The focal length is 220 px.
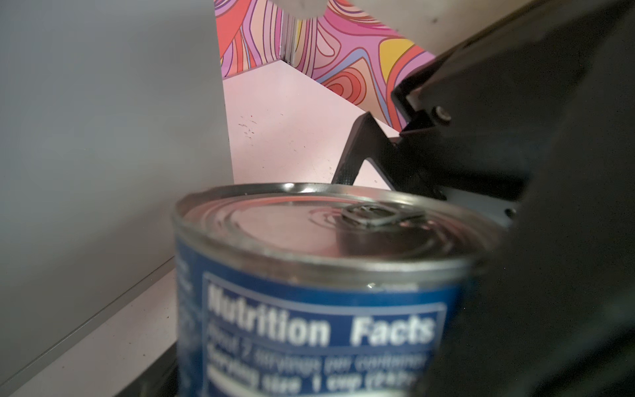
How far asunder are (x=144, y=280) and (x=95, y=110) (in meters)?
0.202

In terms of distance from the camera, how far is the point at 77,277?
0.195m

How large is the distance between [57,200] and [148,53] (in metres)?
0.108

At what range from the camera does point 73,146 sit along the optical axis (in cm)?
13.8

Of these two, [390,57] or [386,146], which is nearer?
[386,146]

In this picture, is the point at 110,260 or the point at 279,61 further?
the point at 279,61

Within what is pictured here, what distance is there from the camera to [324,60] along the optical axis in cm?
68.2

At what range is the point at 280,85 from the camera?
0.607m

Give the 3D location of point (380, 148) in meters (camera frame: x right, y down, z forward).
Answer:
(0.033, -0.024, 0.113)

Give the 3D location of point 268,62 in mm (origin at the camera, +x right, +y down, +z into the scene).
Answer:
(-154, -405, 700)

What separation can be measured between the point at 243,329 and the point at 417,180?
10.5cm

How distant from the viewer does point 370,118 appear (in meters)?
0.110

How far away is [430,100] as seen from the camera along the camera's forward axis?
0.074 m

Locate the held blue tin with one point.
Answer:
(322,309)

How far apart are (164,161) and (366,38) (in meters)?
0.590

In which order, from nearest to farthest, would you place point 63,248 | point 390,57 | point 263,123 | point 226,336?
point 226,336 < point 63,248 < point 263,123 < point 390,57

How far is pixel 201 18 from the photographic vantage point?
151 mm

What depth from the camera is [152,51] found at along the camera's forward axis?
0.140 meters
